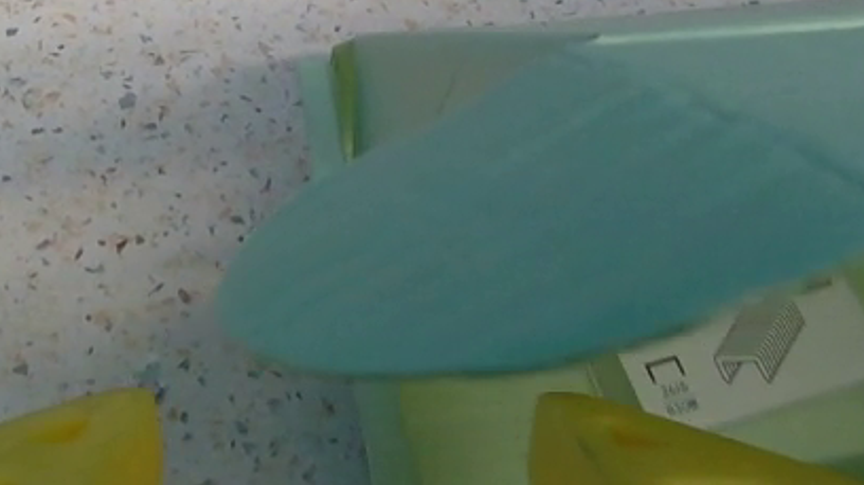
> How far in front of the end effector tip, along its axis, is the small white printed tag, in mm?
roughly 70 millimetres
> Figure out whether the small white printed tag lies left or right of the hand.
right
